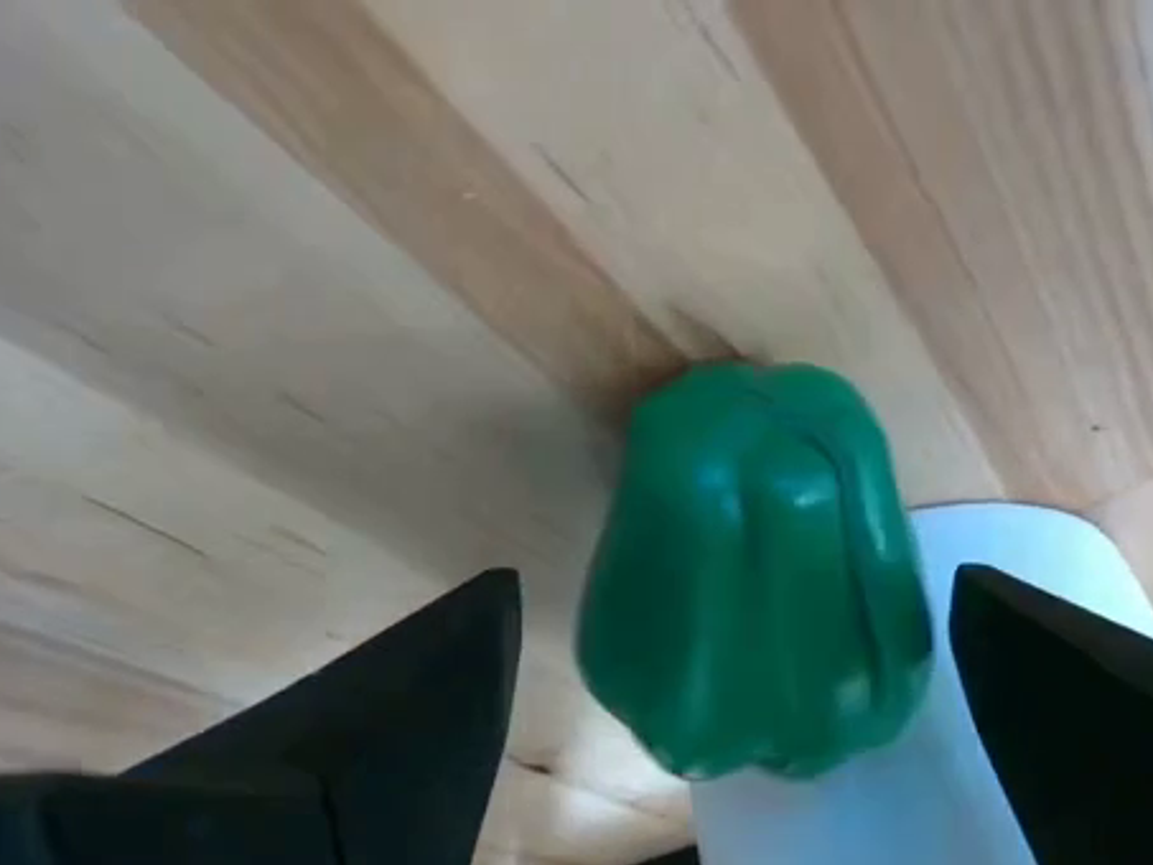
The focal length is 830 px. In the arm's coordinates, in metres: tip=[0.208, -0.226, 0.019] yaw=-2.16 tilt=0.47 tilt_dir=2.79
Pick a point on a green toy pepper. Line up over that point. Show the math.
Green toy pepper: at (767, 573)
Going straight down, the gripper lands at: (747, 601)
Gap right in the image ≈ 0.002 m
Gap up in the image ≈ 0.010 m
Image right, in the arm's axes = (cos(yaw), sin(yaw)) = (cos(-2.16), sin(-2.16)) = (-0.556, -0.831)
Image up, in the arm's axes = (-sin(yaw), cos(yaw)) = (0.831, -0.556)
Move = gap right × image right + gap up × image up = 0.002 × (-0.556, -0.831) + 0.010 × (0.831, -0.556) = (0.007, -0.007) m
Target = tip + move = (0.208, -0.226) + (0.007, -0.007) = (0.215, -0.233) m
Length of the move = √(0.007² + (-0.007)²) = 0.010 m
Lined up before the move (within 0.02 m)? 0.010 < 0.02, so yes
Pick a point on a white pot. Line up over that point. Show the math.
White pot: at (861, 828)
Going straight down, the gripper lands at: (747, 601)
Gap right in the image ≈ 0.016 m
Gap up in the image ≈ -0.034 m
Image right, in the arm's axes = (cos(yaw), sin(yaw)) = (cos(-2.16), sin(-2.16)) = (-0.556, -0.831)
Image up, in the arm's axes = (-sin(yaw), cos(yaw)) = (0.831, -0.556)
Move = gap right × image right + gap up × image up = 0.016 × (-0.556, -0.831) + (-0.034) × (0.831, -0.556) = (-0.037, 0.006) m
Target = tip + move = (0.208, -0.226) + (-0.037, 0.006) = (0.171, -0.220) m
Length of the move = √((-0.037)² + 0.006²) = 0.037 m
Lined up before the move (within 0.02 m)? 0.037 ≥ 0.02, so no
